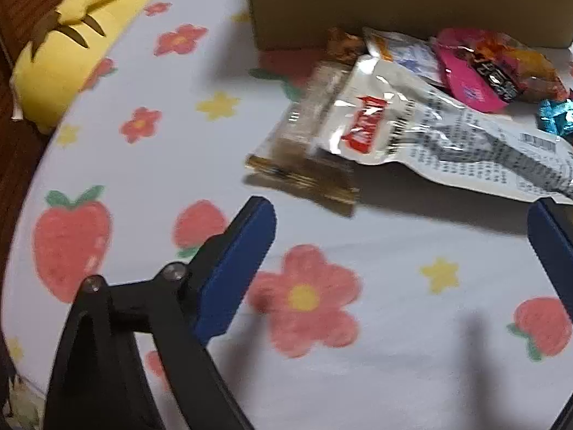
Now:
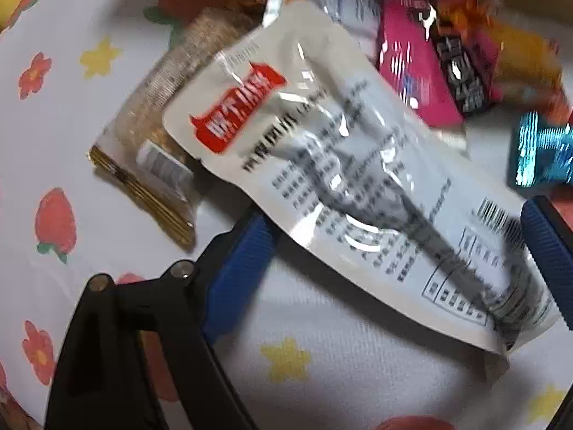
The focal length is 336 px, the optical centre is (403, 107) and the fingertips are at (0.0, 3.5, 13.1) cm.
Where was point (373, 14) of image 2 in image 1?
[432, 57]
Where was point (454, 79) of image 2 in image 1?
[495, 84]
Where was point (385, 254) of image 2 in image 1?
[488, 172]
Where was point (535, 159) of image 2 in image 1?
[554, 122]
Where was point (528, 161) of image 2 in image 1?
[551, 124]
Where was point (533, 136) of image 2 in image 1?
[549, 110]
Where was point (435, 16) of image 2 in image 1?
[471, 52]
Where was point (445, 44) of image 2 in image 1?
[482, 67]
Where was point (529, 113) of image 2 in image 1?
[543, 101]
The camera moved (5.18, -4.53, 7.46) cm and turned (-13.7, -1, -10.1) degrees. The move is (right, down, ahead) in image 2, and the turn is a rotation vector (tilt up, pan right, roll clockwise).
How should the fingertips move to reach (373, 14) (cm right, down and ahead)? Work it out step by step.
Match in image 1: (432, 57)
Lens distortion: small
Corrected for the turn = (432, 57) rotated by (13.7, 1, 10.1) degrees = (456, -23)
Disparity in x = 456 − 373 = 83 px
Pixels from centre = 456 − 403 = 53 px
Depth = (focal length × move right − pixels from centre × move ahead) / disparity = (336 × 5.18 − 53 × 7.46) / 83 = (1740.48 − 395.38) / 83 = 1345.1 / 83 = 16.2 cm
Right of the camera ≈ -1.5 cm
Down from the camera ≈ -4.6 cm
Offset = (right, down, depth) − fingertips = (-1.5, -4.6, 16.2) − (0.0, 3.5, 13.1) = (-1.5, -8.1, 3.1) cm
Is that point where the fingertips would close? no
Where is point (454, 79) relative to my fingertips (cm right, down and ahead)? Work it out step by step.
Match in image 1: (495, 84)
Lens distortion: small
Corrected for the turn = (495, 84) rotated by (13.7, 1, 10.1) degrees = (515, 19)
Disparity in x = 515 − 454 = 61 px
Pixels from centre = 515 − 403 = 112 px
Depth = (focal length × move right − pixels from centre × move ahead) / disparity = (336 × 5.18 − 112 × 7.46) / 61 = (1740.48 − 835.52) / 61 = 904.96 / 61 = 14.8 cm
Right of the camera = (x − centre x) × depth / focal length = (454 − 403) × 14.8 / 336 = 2.2 cm
Down from the camera = (y − centre y) × depth / focal length = (79 − 107) × 14.8 / 336 = -1.2 cm
Offset = (right, down, depth) − fingertips = (2.2, -1.2, 14.8) − (0.0, 3.5, 13.1) = (2.2, -4.7, 1.7) cm
Is that point where the fingertips would close? no
